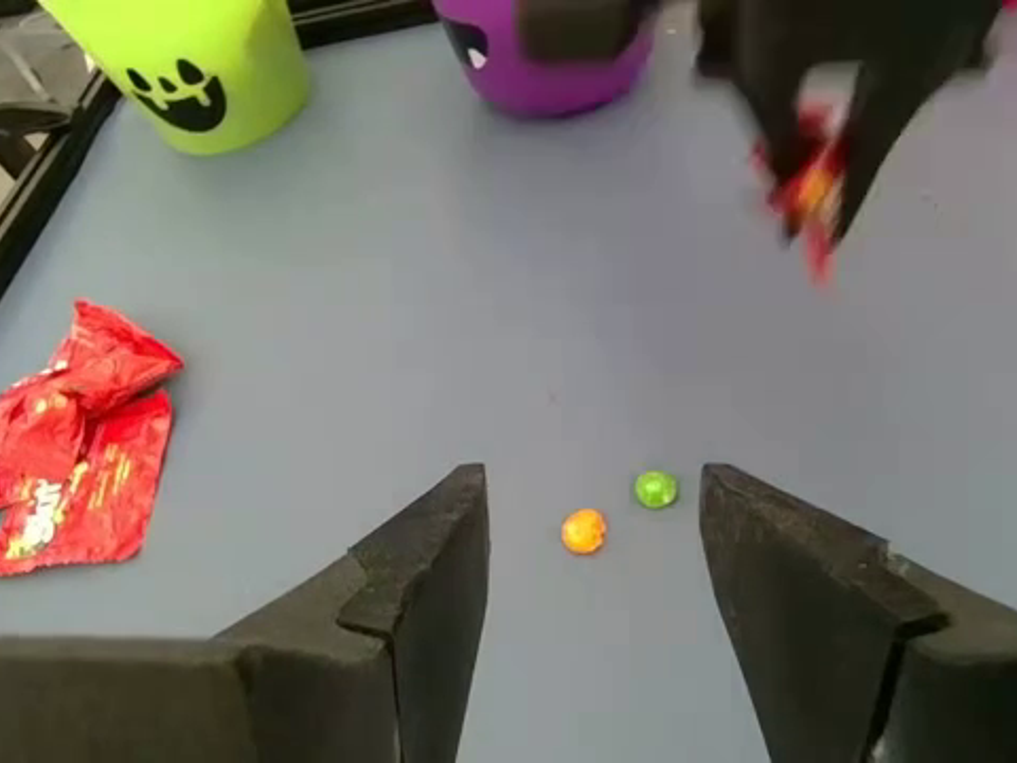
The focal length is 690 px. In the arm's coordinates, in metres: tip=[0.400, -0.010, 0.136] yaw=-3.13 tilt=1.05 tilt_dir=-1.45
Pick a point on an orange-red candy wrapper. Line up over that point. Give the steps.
Orange-red candy wrapper: at (77, 520)
Going straight down, the gripper lands at: (646, 727)
Gap right in the picture ~ -0.236 m
Gap up in the picture ~ 0.090 m
Picture right, in the arm's axes = (cos(yaw), sin(yaw)) = (cos(-3.13), sin(-3.13)) = (-1.000, -0.012)
Picture up, in the arm's axes = (-sin(yaw), cos(yaw)) = (0.012, -1.000)
Move = gap right * picture right + gap up * picture up = -0.236 * (-1.000, -0.012) + 0.090 * (0.012, -1.000) = (0.237, -0.087) m
Target = tip + move = (0.400, -0.010) + (0.237, -0.087) = (0.637, -0.097) m
Length of the move = sqrt(0.237**2 + (-0.087)**2) = 0.252 m
Lined up before the move (within 0.02 m)? 0.252 >= 0.02, so no
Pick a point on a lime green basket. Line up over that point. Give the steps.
Lime green basket: at (200, 60)
Going straight down, the gripper lands at: (646, 727)
Gap right in the picture ~ -0.225 m
Gap up in the picture ~ 0.358 m
Picture right, in the arm's axes = (cos(yaw), sin(yaw)) = (cos(-3.13), sin(-3.13)) = (-1.000, -0.012)
Picture up, in the arm's axes = (-sin(yaw), cos(yaw)) = (0.012, -1.000)
Move = gap right * picture right + gap up * picture up = -0.225 * (-1.000, -0.012) + 0.358 * (0.012, -1.000) = (0.229, -0.355) m
Target = tip + move = (0.400, -0.010) + (0.229, -0.355) = (0.629, -0.365) m
Length of the move = sqrt(0.229**2 + (-0.355)**2) = 0.422 m
Lined up before the move (within 0.02 m)? 0.422 >= 0.02, so no
